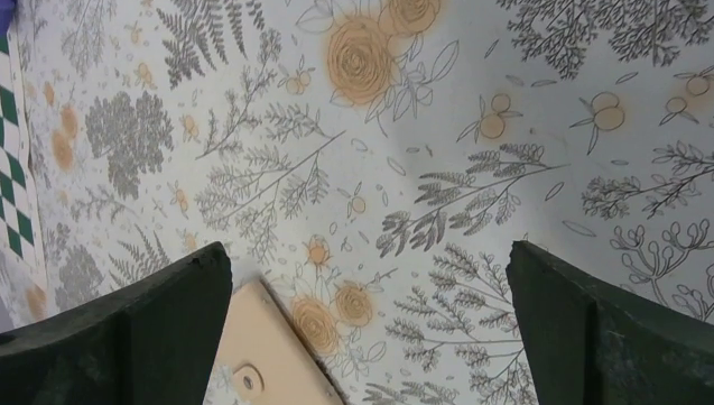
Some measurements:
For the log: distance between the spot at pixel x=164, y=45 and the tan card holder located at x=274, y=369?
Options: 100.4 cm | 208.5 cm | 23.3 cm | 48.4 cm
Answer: 23.3 cm
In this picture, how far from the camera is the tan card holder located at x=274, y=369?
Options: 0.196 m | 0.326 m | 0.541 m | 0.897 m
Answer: 0.326 m
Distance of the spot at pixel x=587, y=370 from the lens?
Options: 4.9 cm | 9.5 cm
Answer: 9.5 cm
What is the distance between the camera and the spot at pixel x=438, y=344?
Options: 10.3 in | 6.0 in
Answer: 10.3 in
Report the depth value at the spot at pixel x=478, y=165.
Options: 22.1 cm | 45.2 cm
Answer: 22.1 cm
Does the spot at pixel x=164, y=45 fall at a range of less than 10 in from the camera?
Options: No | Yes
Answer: No
